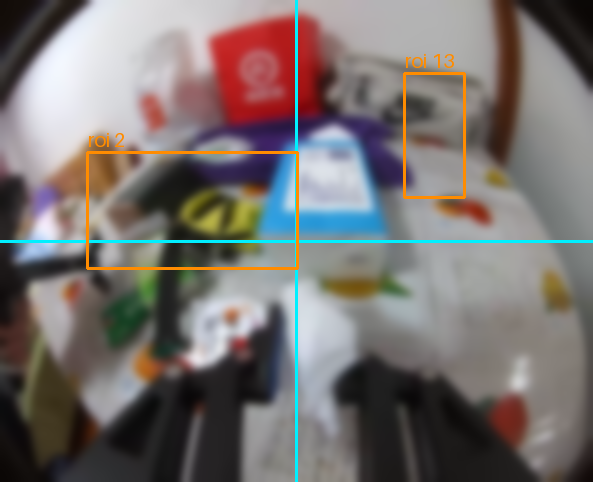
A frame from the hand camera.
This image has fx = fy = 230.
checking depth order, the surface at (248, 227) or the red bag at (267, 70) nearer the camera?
The surface at (248, 227)
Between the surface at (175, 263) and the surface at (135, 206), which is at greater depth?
The surface at (135, 206)
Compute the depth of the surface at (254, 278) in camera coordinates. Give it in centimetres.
19.4 cm
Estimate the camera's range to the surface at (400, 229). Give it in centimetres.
21.6 cm
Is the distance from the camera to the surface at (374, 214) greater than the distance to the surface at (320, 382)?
Yes
